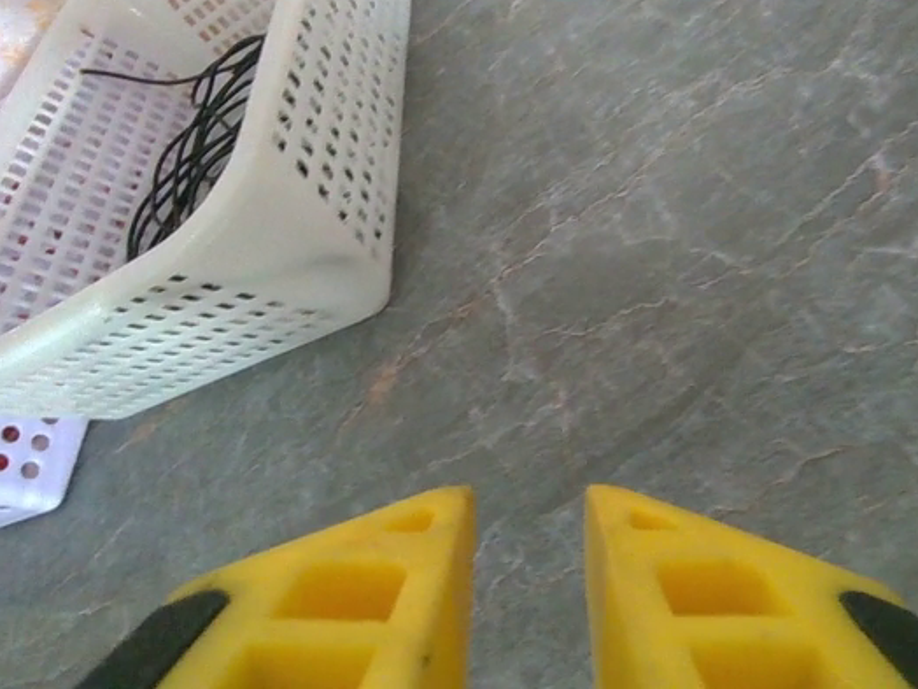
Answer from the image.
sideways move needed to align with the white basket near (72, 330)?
Left 142 millimetres
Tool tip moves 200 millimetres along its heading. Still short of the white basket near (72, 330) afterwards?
No
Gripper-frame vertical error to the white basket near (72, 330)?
Down 38 millimetres
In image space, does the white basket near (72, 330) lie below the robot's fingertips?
No
